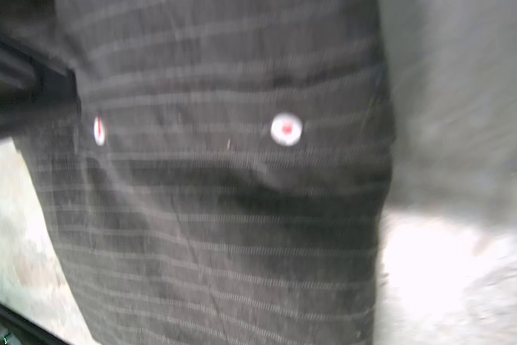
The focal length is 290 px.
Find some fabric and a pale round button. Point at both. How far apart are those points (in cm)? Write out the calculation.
Fabric: pixel (214, 229), depth ~ 13.8 cm
Pale round button: pixel (287, 125), depth ~ 11.2 cm
Offset in the image plane ~ 5.2 cm
Depth offset = 13.8 - 11.2 = 2.6 cm
Distance = sqrt(offset in the image plane**2 + depth offset**2) = sqrt(5.2**2 + 2.6**2) = 5.8 cm
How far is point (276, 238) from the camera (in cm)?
13.1
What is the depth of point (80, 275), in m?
0.231
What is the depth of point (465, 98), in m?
0.100
